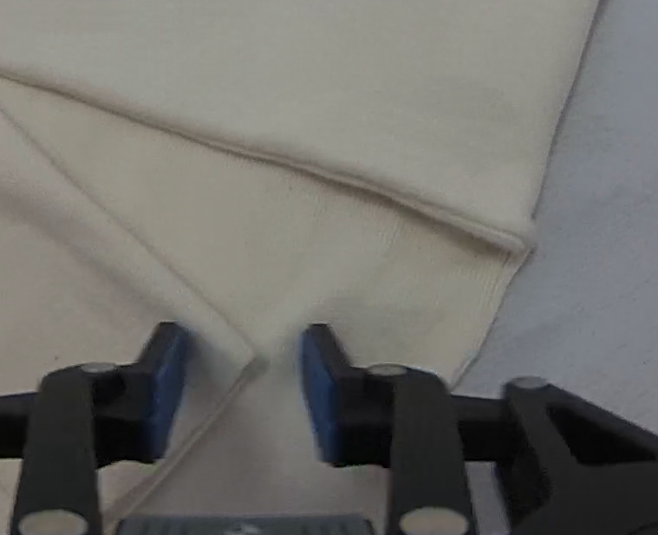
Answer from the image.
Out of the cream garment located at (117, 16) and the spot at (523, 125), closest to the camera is the spot at (523, 125).
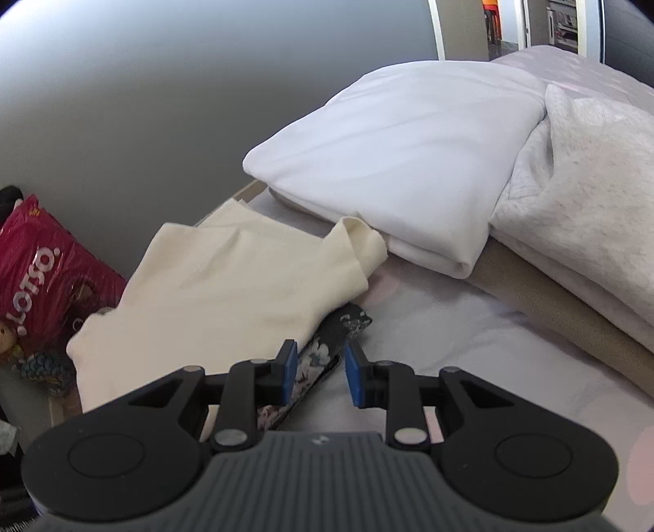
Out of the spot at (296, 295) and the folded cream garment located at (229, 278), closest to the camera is the spot at (296, 295).
